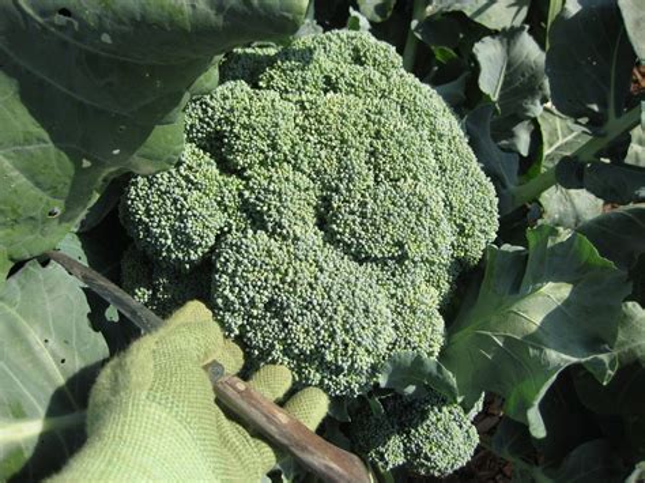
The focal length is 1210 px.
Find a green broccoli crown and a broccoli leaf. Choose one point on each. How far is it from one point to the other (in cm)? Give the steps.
Green broccoli crown: pixel (320, 206), depth ≈ 64.7 cm
Broccoli leaf: pixel (538, 320), depth ≈ 63.4 cm
Gap in the image plane ≈ 12.9 cm
Depth gap = 64.7 - 63.4 = 1.3 cm
Straight-line distance = sqrt(gap in the image plane^2 + depth gap^2) = sqrt(12.9^2 + 1.3^2) = 13.0 cm
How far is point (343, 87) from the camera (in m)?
0.66
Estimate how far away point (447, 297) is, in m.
0.68
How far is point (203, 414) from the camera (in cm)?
55.0
